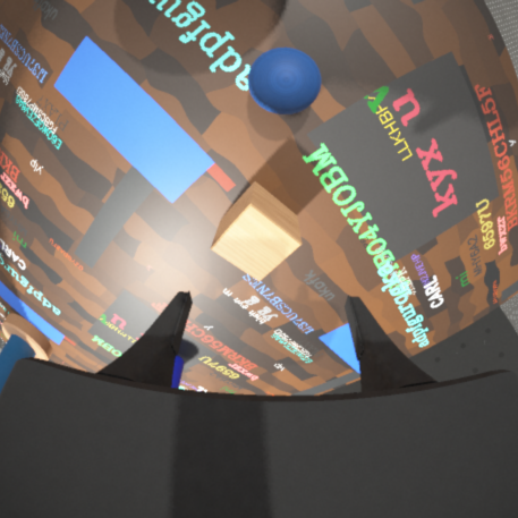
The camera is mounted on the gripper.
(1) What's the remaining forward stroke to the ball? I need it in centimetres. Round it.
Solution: 4 centimetres
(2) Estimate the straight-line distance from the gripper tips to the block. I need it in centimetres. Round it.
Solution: 4 centimetres
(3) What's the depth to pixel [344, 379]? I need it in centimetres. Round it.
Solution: 29 centimetres
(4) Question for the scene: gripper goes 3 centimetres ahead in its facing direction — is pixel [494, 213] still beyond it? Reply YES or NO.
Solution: YES
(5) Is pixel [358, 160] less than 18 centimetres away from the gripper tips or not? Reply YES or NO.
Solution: YES
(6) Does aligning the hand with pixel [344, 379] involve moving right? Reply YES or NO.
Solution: YES
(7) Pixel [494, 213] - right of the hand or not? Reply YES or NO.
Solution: YES
